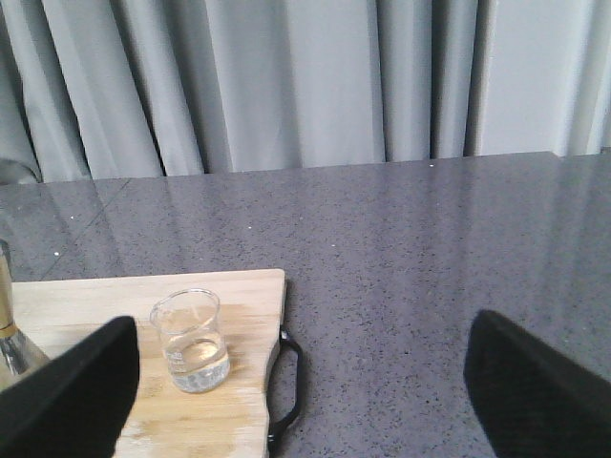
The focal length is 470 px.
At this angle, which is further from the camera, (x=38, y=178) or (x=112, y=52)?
(x=38, y=178)

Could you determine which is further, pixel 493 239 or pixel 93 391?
pixel 493 239

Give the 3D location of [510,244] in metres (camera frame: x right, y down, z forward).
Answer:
(0.221, 0.028, 0.516)

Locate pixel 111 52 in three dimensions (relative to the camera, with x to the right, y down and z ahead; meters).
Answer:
(-0.293, -0.248, 0.699)

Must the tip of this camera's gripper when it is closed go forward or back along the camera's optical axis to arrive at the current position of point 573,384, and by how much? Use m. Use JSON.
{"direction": "back", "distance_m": 0.036}

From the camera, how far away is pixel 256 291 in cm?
44.6

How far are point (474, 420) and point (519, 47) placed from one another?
2.213ft

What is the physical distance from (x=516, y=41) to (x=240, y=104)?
405mm

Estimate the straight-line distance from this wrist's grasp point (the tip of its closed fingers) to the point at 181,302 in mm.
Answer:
251

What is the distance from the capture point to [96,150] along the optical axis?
762 mm

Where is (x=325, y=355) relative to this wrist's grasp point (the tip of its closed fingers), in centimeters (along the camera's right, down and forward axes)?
(1.3, 8.2, 27.3)

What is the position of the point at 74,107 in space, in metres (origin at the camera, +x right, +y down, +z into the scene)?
(-0.365, -0.174, 0.735)

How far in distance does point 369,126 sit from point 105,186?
43.2 centimetres

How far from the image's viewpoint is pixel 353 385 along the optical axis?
0.36 m

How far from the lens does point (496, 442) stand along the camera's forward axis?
9.7 cm

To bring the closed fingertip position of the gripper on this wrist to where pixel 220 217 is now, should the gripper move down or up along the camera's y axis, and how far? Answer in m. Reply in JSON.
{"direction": "up", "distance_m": 0.035}

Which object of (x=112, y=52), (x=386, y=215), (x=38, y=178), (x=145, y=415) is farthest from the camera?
(x=38, y=178)

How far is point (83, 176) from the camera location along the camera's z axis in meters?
0.79

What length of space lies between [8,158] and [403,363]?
70.4 centimetres

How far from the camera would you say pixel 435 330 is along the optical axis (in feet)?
1.33

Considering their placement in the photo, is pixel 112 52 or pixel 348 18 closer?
pixel 348 18

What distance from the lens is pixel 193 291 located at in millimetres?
353

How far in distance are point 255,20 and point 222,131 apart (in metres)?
0.18

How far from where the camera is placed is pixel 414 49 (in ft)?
2.18

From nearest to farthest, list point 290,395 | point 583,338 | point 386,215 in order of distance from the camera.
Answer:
point 290,395 → point 583,338 → point 386,215

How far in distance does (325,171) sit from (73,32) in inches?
16.28

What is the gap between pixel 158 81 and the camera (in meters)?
0.71
